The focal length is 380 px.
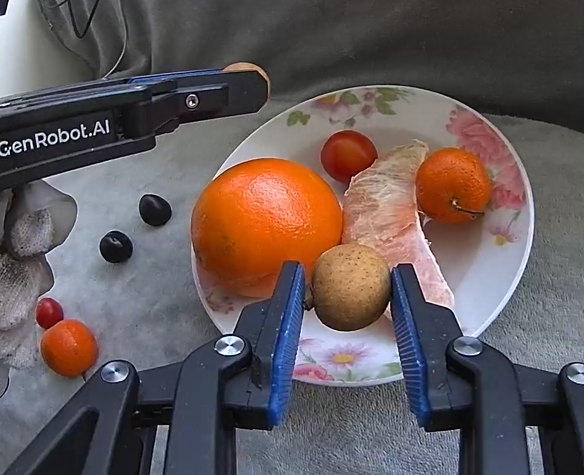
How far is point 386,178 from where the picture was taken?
0.183 metres

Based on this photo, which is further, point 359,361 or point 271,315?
point 359,361

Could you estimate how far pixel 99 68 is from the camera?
0.448 meters

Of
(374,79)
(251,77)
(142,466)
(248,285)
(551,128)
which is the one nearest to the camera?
(142,466)

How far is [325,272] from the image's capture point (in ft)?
0.380

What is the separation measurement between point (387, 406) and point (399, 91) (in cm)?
17.4

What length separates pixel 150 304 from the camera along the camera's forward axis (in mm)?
226

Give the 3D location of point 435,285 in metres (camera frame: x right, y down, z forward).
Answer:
(0.056, 0.020, 0.143)

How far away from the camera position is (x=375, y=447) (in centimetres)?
14.4

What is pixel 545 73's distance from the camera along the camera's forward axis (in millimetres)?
180

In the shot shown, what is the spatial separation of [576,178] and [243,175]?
0.592ft

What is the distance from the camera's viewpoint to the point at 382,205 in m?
0.174

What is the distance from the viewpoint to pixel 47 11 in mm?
371

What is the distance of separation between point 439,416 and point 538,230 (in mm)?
144

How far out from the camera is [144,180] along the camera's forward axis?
0.293 meters

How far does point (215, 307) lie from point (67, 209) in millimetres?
86

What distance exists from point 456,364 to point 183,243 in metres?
0.201

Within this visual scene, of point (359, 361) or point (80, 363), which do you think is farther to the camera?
point (80, 363)

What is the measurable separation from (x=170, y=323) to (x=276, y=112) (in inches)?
6.73

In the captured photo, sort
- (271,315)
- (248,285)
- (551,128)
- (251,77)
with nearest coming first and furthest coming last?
1. (271,315)
2. (251,77)
3. (248,285)
4. (551,128)

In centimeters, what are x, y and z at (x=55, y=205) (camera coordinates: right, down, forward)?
(-8.0, -0.7, 11.0)

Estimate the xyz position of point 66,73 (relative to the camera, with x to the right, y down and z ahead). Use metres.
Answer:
(-0.347, -0.226, 0.461)

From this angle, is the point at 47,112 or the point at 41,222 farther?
the point at 41,222
